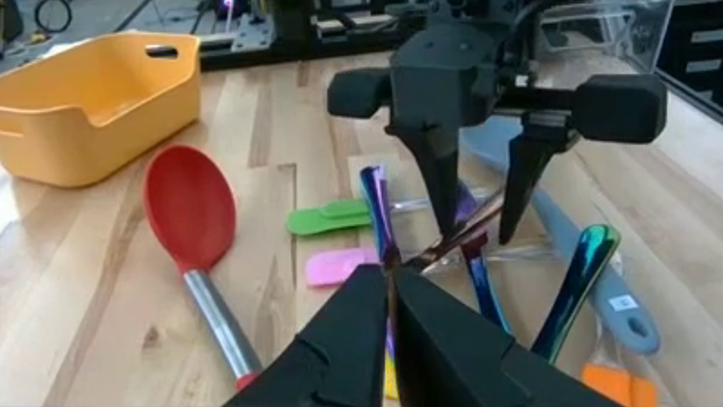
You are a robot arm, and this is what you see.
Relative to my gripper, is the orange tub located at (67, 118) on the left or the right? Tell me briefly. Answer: Going by the photo, left.
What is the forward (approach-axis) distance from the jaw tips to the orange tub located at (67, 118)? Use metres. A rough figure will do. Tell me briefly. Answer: The orange tub located at (67, 118) is 0.33 m ahead.
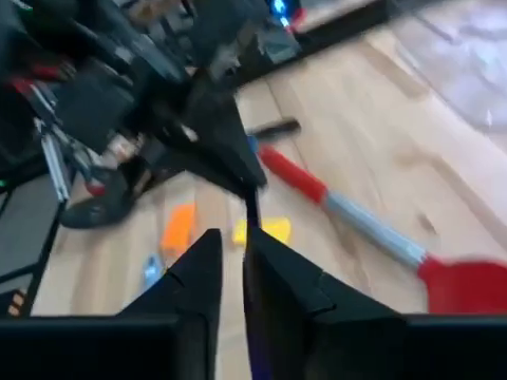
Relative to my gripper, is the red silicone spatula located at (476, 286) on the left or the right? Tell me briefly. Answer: Going by the photo, right.
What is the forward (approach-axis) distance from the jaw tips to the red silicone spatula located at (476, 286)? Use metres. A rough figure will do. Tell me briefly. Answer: The red silicone spatula located at (476, 286) is 0.09 m ahead.
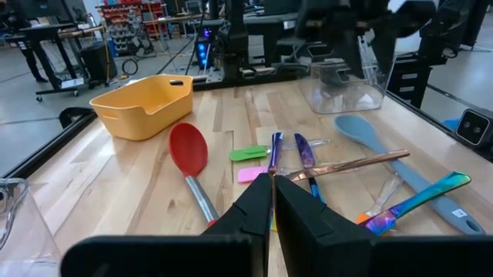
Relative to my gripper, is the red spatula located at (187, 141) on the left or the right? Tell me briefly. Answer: Going by the photo, left.
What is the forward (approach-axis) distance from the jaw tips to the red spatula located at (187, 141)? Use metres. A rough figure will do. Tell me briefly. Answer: The red spatula located at (187, 141) is 0.26 m ahead.
